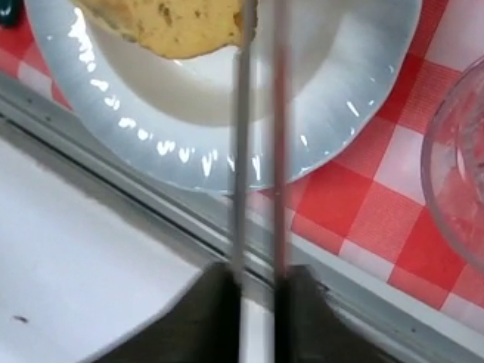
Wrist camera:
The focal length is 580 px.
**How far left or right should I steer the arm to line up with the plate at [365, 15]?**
3.9 cm to the right.

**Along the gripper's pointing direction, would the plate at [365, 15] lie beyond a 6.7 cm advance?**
Yes

